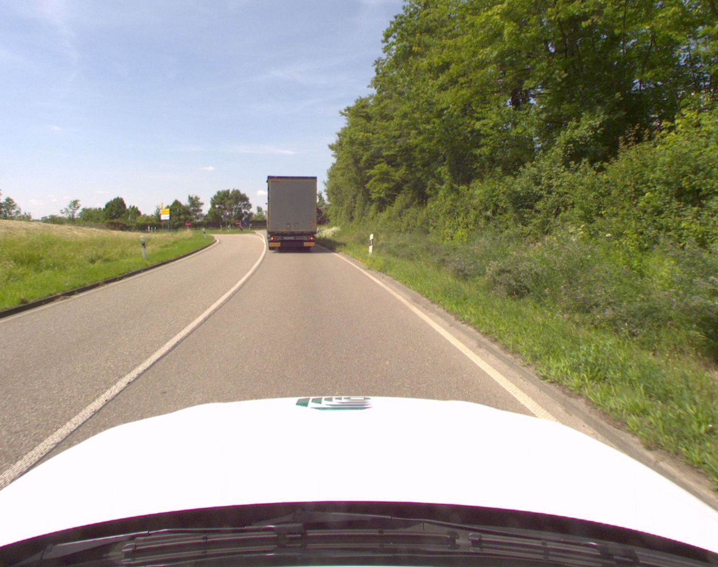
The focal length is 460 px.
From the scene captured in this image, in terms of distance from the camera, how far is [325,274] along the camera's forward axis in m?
14.0

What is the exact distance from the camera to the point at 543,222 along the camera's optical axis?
1143 centimetres

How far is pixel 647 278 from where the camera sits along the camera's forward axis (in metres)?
5.85

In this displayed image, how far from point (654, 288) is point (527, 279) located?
2590 mm

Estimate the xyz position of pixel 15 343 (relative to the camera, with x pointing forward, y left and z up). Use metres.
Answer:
(6.01, 4.64, -0.79)

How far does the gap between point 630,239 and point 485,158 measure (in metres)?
13.0

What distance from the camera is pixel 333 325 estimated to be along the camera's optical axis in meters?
7.08

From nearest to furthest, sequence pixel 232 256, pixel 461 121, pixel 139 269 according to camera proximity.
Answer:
1. pixel 139 269
2. pixel 461 121
3. pixel 232 256

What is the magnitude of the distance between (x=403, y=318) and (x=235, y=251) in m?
19.1

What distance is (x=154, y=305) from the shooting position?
8636mm

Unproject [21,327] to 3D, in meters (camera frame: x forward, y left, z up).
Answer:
(7.13, 5.43, -0.69)

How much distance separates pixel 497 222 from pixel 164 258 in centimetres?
1307

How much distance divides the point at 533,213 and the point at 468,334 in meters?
6.45

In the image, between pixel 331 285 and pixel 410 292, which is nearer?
pixel 410 292

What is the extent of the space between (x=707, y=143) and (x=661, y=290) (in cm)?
377

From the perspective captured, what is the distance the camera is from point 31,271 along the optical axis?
12514mm

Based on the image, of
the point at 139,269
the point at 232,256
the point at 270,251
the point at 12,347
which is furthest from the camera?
the point at 270,251

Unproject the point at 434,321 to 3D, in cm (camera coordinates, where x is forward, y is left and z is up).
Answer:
(729, -113, -55)

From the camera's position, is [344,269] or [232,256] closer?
[344,269]

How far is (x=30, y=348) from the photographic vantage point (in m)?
5.80

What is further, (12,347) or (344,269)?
(344,269)

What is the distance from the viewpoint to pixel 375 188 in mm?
34219

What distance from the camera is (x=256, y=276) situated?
528 inches
